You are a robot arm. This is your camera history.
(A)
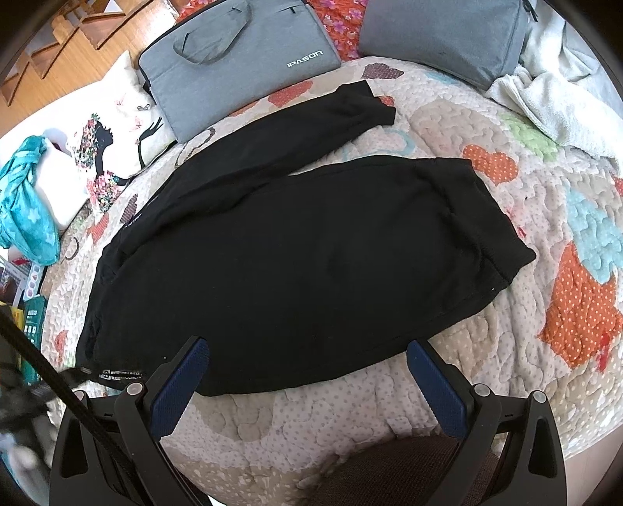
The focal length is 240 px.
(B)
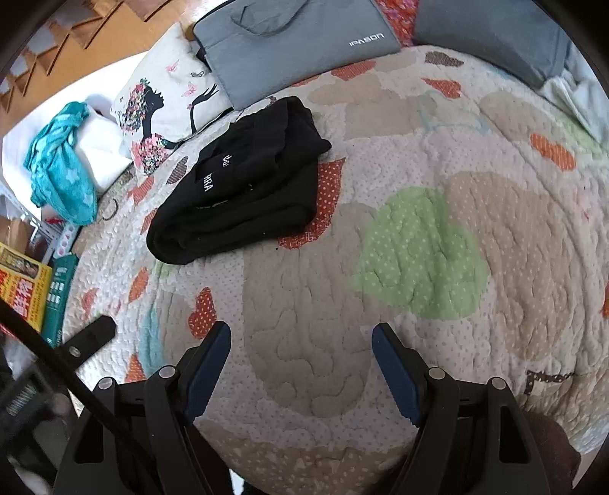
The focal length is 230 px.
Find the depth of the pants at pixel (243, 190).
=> Its depth is about 18.7 centimeters.
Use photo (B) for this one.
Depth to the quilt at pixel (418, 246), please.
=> Estimated at 13.1 centimeters.
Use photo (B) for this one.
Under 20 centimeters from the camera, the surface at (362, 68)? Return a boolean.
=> False
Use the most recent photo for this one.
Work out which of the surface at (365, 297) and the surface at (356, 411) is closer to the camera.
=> The surface at (356, 411) is closer.
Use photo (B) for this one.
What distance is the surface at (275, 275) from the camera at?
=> Around 17.3 centimeters.
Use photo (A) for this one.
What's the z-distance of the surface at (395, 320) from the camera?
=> Close to 12.6 centimeters.
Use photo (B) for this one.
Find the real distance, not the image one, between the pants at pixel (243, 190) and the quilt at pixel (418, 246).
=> The distance is about 14.2 centimeters.
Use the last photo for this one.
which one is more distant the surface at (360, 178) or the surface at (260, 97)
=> It's the surface at (260, 97).
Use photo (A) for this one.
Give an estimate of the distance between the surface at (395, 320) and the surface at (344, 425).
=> ~7.1 centimeters
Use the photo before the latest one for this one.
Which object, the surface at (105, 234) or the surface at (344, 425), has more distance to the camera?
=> That's the surface at (105, 234).
